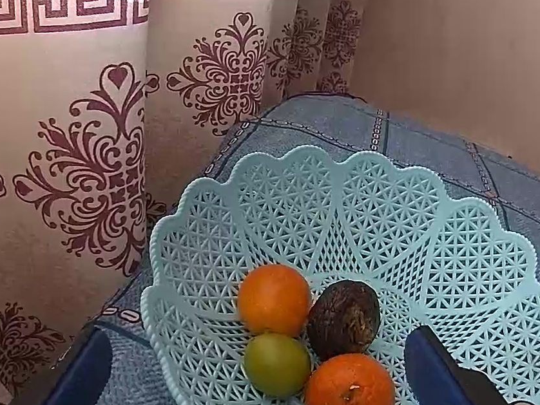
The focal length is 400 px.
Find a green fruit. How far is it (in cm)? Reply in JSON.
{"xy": [278, 364], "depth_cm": 15.9}
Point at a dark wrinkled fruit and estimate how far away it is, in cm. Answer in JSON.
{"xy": [343, 320], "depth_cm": 17.9}
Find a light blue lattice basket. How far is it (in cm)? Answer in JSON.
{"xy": [453, 247], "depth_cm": 23.3}
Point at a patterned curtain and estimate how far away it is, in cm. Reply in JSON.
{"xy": [2, 161], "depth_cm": 20.1}
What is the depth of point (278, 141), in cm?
35.3
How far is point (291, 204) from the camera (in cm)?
24.5
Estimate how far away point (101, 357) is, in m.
0.097
